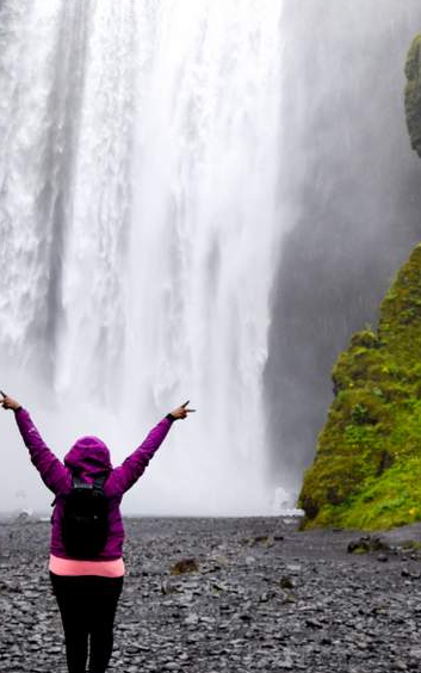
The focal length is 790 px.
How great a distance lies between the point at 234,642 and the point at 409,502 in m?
12.2

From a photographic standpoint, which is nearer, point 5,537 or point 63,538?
point 63,538

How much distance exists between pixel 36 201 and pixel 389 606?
41.9 m

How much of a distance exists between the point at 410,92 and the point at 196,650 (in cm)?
3170

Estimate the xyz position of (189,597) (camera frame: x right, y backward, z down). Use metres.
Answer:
(-0.31, -11.26, 3.75)

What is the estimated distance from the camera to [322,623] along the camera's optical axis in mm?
9546

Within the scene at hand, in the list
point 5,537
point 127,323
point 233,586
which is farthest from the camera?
point 127,323

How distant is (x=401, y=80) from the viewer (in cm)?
4639

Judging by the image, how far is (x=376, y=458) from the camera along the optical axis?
22954 mm

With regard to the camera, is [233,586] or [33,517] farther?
[33,517]

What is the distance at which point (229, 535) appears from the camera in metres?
22.4

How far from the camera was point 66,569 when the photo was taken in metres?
5.16

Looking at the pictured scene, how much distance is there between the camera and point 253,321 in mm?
44876

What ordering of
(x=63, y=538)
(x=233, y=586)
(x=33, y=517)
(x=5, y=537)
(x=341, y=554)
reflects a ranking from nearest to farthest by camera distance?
(x=63, y=538) → (x=233, y=586) → (x=341, y=554) → (x=5, y=537) → (x=33, y=517)

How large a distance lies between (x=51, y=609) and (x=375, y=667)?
4.85 meters

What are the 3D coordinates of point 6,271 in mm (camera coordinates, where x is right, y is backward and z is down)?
(-12182, -47158, -3876)

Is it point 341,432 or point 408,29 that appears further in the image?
point 408,29

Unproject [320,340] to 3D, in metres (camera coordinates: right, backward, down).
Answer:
(6.29, -45.55, 0.25)

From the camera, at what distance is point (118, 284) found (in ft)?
148

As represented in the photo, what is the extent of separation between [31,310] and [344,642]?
39.5 metres

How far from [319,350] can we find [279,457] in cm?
654

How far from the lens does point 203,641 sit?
345 inches

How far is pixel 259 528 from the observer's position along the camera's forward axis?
991 inches
